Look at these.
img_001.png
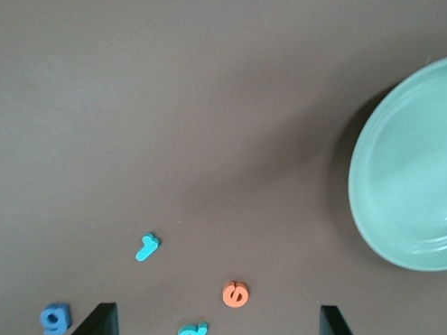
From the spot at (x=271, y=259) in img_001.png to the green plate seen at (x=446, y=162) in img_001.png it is 18.7 centimeters.
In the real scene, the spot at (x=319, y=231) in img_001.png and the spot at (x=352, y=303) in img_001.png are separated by 9.6 centimeters, point to point.
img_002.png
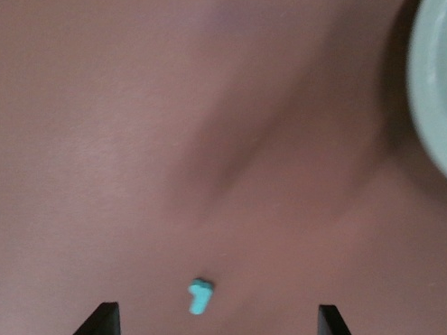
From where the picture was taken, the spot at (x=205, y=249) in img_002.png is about 25.5 centimeters away.
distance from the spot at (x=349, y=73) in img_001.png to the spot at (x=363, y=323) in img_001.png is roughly 26.2 centimeters
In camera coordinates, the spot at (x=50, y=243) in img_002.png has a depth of 25.6 centimeters.
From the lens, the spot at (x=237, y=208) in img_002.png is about 24.6 centimeters away.
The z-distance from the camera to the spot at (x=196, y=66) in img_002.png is 22.1 centimeters.
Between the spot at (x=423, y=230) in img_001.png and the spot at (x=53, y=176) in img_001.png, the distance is 34.6 centimeters.
